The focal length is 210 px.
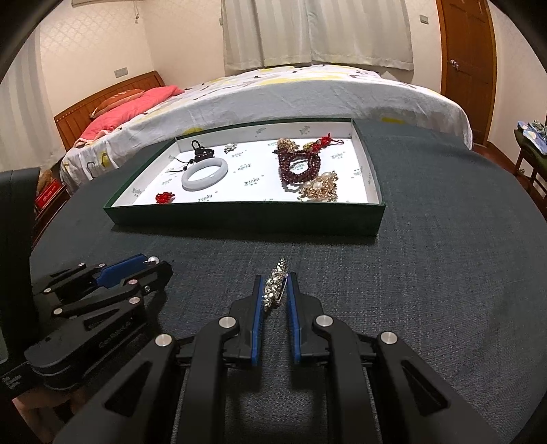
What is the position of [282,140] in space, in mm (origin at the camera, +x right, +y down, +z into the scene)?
(9, -131, 285)

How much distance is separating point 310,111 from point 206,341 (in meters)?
0.54

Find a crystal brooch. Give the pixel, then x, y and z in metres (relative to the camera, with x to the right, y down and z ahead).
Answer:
(275, 285), at (0.000, 0.038, 0.143)

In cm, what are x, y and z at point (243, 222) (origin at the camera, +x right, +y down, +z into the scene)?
(-2.7, -0.7, 17.7)

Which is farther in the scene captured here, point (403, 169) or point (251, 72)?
point (251, 72)

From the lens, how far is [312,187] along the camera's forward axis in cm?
19.6

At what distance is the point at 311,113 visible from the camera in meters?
0.47

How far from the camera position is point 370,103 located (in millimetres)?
417

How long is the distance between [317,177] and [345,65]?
1.78 meters

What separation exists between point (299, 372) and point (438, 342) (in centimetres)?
9.4

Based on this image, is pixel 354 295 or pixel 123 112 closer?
pixel 354 295

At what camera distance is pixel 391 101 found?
39.6 cm

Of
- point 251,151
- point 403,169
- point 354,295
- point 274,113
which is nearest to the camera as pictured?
point 354,295

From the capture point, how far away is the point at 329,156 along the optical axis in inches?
10.23

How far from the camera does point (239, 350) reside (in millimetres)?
66

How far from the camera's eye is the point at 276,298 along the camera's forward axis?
0.451ft

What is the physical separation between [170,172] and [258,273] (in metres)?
0.26

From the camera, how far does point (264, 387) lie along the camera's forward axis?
3.85 inches
